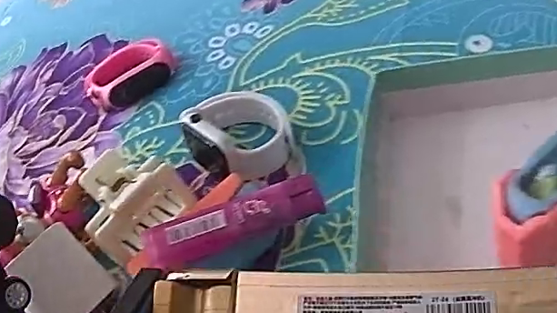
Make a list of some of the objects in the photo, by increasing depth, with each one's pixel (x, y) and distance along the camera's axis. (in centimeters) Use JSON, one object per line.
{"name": "beige plastic toy", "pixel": [131, 201], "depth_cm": 23.2}
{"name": "white watch", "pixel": [204, 126], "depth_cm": 26.4}
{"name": "pink wristband", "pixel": [134, 71], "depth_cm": 33.1}

